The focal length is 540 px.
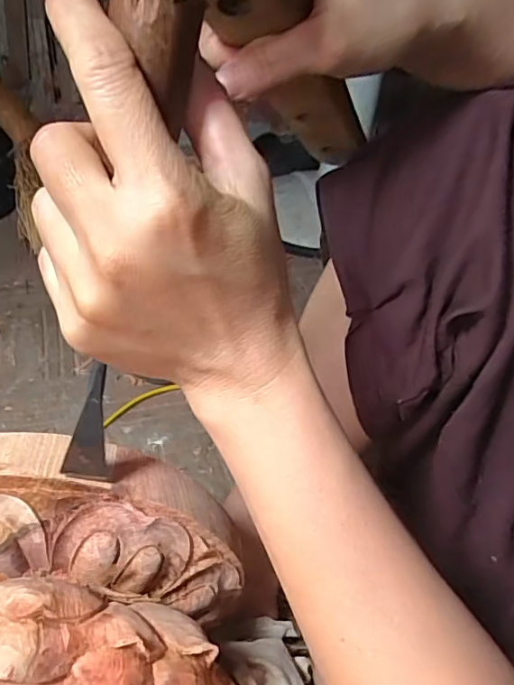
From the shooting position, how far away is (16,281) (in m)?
0.85

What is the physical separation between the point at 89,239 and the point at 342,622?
16.4cm

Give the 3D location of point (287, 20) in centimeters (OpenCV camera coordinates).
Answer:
(0.6, -13.0, 25.7)

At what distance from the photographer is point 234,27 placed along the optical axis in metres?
0.26

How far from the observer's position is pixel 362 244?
36.0 cm

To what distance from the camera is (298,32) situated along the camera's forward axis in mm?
262

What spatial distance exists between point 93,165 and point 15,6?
1.01 meters

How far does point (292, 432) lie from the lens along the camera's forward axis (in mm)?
200

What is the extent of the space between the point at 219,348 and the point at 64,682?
0.534 feet

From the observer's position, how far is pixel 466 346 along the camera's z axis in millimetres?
349

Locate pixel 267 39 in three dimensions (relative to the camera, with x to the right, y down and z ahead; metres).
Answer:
(-0.002, -0.129, 0.268)

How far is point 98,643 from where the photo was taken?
0.21 m

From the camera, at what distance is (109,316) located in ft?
0.58

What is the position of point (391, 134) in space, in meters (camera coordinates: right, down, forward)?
(0.073, -0.119, 0.372)

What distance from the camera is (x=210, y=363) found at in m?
0.20
